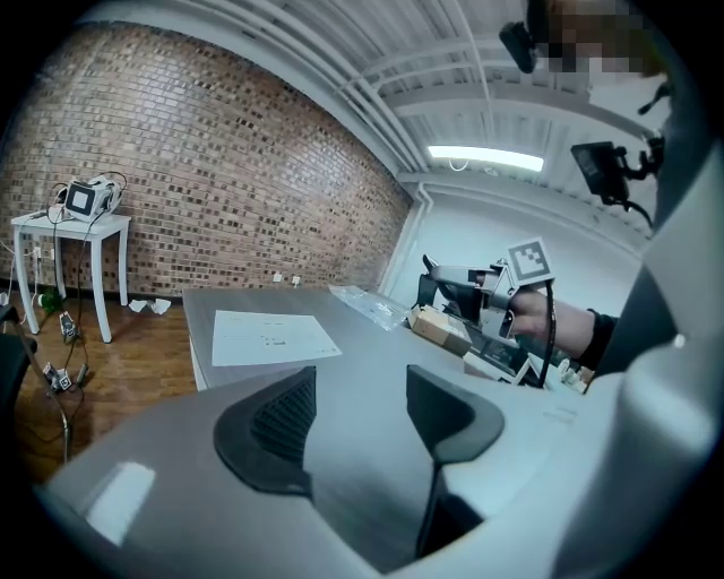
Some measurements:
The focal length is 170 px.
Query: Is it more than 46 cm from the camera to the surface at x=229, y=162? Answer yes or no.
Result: yes
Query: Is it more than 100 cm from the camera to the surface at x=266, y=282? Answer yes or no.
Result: yes
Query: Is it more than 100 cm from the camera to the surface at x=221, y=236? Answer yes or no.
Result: yes
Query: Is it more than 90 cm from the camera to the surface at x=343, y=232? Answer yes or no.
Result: yes
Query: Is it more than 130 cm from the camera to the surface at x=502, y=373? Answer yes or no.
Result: yes
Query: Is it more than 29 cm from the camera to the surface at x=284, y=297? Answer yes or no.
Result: yes
